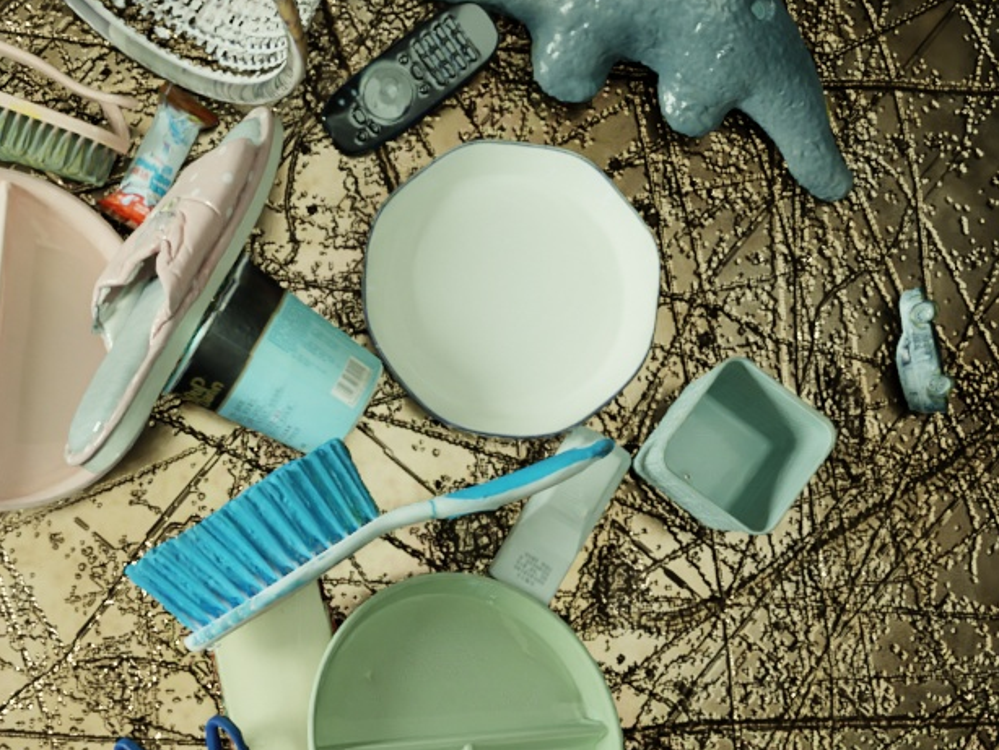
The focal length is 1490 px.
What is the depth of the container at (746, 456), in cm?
100.2
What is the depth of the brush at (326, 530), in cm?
96.1
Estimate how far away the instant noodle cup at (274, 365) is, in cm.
99.5
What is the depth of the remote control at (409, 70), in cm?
103.1
